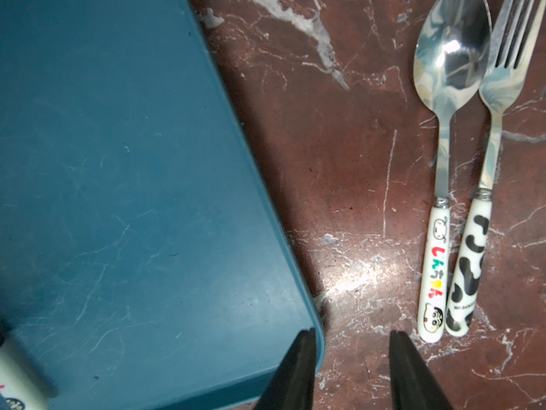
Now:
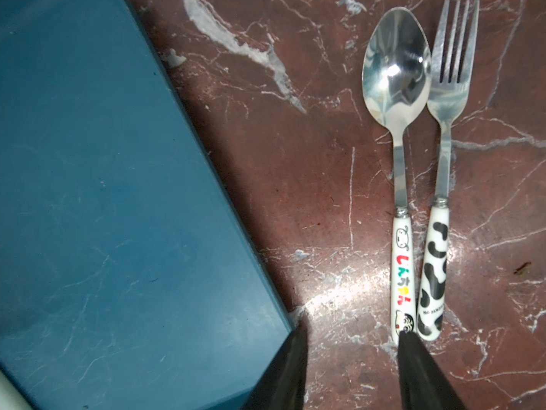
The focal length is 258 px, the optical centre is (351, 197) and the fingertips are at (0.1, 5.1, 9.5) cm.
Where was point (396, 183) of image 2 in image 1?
[438, 171]
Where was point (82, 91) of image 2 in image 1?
[110, 47]
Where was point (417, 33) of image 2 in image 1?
[480, 10]
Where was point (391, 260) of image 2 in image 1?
[424, 251]
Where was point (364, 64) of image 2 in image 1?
[422, 36]
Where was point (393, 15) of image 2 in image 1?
out of view
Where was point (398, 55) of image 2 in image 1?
[459, 30]
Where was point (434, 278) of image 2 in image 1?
[469, 273]
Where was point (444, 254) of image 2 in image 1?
[482, 249]
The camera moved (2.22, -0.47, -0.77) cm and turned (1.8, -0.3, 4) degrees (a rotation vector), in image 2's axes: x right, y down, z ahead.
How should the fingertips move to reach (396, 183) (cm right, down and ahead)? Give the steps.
Match in image 1: (438, 171)
Lens distortion: small
With the camera's turn undone = (438, 171) rotated by (-1.8, 0.3, -4) degrees = (437, 173)
Disparity in x = 437 - 396 = 41 px
Pixels from centre = 437 - 351 = 86 px
Depth = (focal length · move right - pixels from centre · move ahead) / disparity = (258 · 2.22 - 86 · (-0.77)) / 41 = (572.76 - (-66.22)) / 41 = 638.98 / 41 = 15.6 cm
Right of the camera = (x - centre x) · depth / focal length = (396 - 351) · 15.6 / 258 = 2.7 cm
Down from the camera = (y - centre y) · depth / focal length = (183 - 197) · 15.6 / 258 = -0.8 cm
From the fingertips = (right, down, depth) - fingertips = (2.7, -0.8, 15.6) - (0.1, 5.1, 9.5) = (2.6, -5.9, 6.1) cm
Between the fingers? no
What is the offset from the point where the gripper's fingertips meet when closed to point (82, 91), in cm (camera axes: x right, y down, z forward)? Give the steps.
Match in image 1: (110, 47)
Lens distortion: small
With the camera's turn undone = (110, 47) rotated by (-1.8, 0.3, -4) degrees = (107, 75)
Disparity in x = 107 - 82 = 25 px
Pixels from centre = 107 - 351 = -244 px
Depth = (focal length · move right - pixels from centre · move ahead) / disparity = (258 · 2.22 - (-244) · (-0.77)) / 25 = (572.76 - 187.88) / 25 = 384.88 / 25 = 15.4 cm
Right of the camera ≈ -16.1 cm
Down from the camera ≈ -5.9 cm
From the fingertips = (right, down, depth) - fingertips = (-16.1, -5.9, 15.4) - (0.1, 5.1, 9.5) = (-16.2, -11.0, 5.9) cm
Between the fingers? no
